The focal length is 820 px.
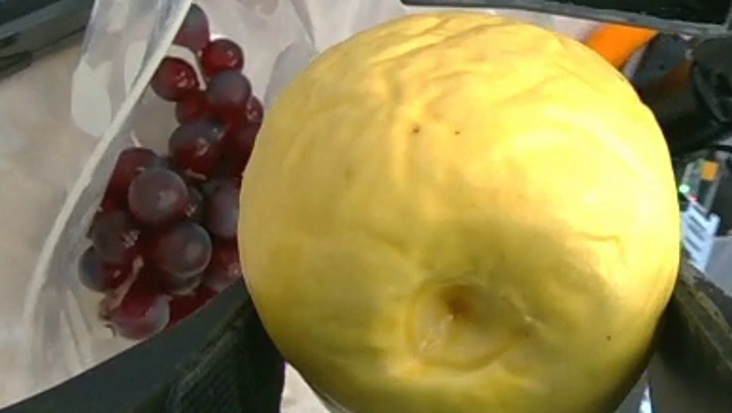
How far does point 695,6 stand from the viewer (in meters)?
0.186

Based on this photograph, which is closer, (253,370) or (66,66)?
(253,370)

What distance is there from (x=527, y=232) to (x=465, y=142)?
0.044 ft

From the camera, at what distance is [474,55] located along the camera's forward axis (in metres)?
0.108

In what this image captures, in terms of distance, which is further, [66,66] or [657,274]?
[66,66]

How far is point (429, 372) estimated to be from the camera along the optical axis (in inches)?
4.21

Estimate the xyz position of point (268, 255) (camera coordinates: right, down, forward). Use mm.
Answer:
(-12, 6, 110)

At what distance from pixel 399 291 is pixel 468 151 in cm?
1.9

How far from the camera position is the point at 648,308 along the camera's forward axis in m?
0.106

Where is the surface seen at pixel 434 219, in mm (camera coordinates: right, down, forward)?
(9, 2, 98)

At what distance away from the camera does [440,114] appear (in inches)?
3.99

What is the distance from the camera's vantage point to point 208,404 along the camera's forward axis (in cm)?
10.0

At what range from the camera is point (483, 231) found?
98 millimetres

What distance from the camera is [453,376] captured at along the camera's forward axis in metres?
0.107

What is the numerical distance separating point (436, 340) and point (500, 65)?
0.122ft

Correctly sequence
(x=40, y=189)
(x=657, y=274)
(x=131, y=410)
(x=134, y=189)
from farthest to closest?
(x=40, y=189) → (x=134, y=189) → (x=657, y=274) → (x=131, y=410)

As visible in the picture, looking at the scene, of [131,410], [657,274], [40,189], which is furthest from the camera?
[40,189]

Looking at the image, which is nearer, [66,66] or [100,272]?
[100,272]

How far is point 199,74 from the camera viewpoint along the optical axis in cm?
36.6

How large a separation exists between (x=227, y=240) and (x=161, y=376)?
0.235 m

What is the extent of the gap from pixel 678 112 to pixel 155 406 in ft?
1.687

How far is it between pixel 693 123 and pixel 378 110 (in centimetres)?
48.2

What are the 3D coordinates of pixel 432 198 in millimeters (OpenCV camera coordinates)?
(8, -1, 98)
